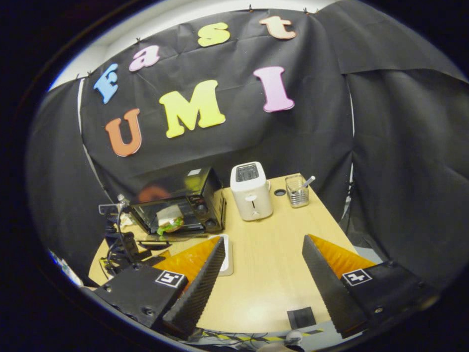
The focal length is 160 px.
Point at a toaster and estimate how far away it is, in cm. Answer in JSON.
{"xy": [249, 190], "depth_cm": 47.8}
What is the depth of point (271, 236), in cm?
45.5
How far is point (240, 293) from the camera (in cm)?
28.6
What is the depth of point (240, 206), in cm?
51.4
